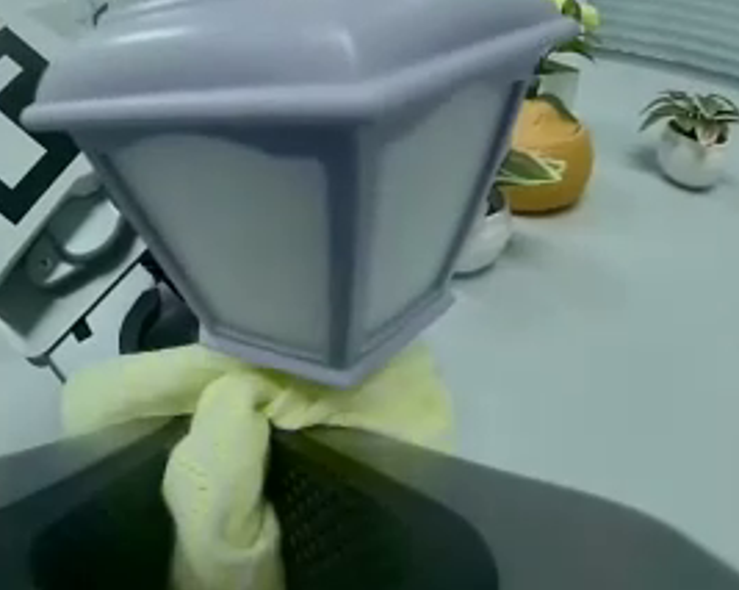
**Question:** From where the camera sits, does the spot at (x=452, y=469) lie nearer than the spot at (x=579, y=311)? Reply YES or NO.
**Answer:** YES

**Question:** Estimate the distance between the camera and the spot at (x=1, y=272). I need it in inches. Roughly is fine.
**Answer:** Roughly 4in.

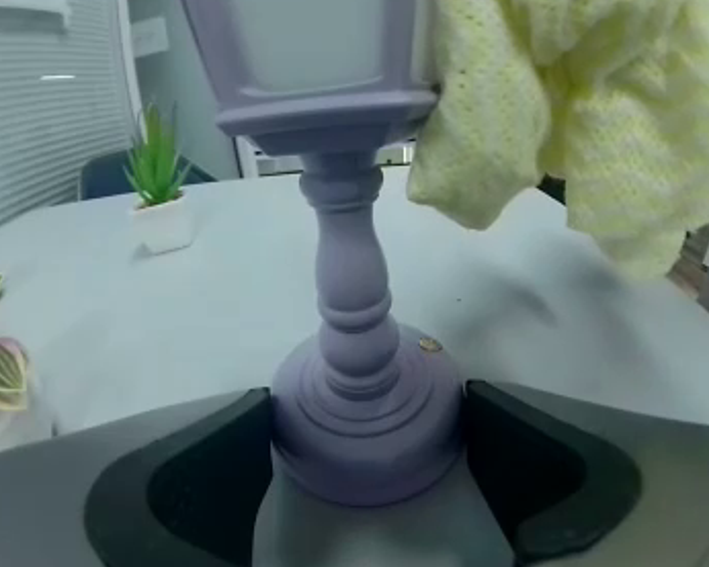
**Question:** Estimate the distance between the camera and the spot at (x=316, y=518). I need it in inches. Roughly is fine.
**Answer:** Roughly 4in.

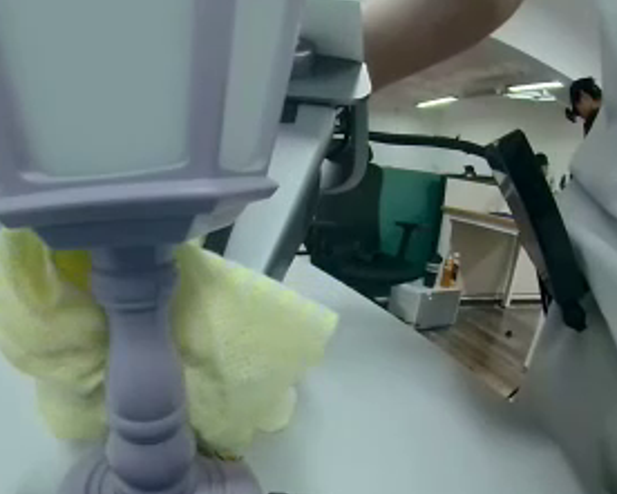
**Question:** Estimate the distance between the camera and the spot at (x=443, y=253). I need it in inches. Roughly is fine.
**Answer:** Roughly 100in.

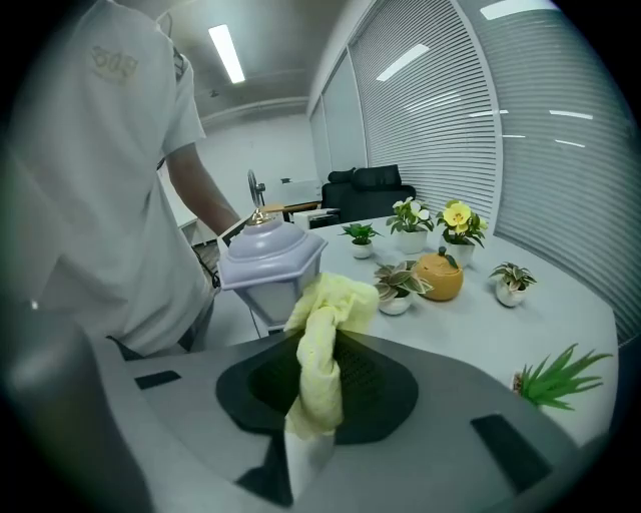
**Question:** Estimate the distance between the camera and the spot at (x=328, y=286). I need it in inches. Roughly is fine.
**Answer:** Roughly 4in.

